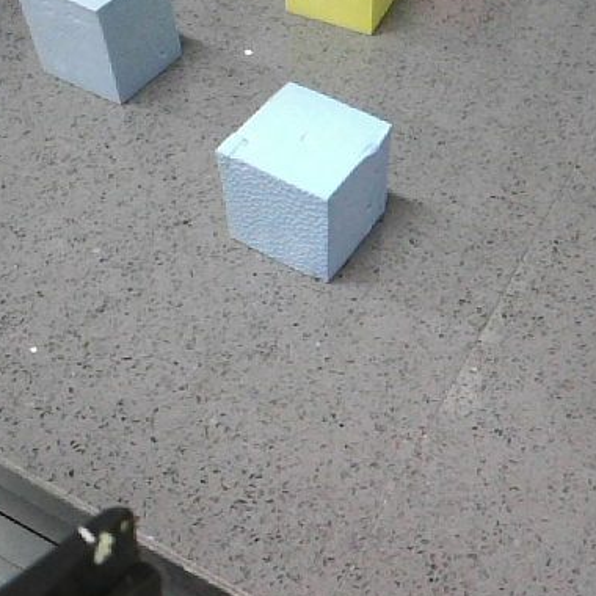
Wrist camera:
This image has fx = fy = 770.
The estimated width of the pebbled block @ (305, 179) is 9 cm.
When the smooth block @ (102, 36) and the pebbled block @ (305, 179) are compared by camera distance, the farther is the smooth block.
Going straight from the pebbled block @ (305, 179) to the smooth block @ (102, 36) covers 17 cm.
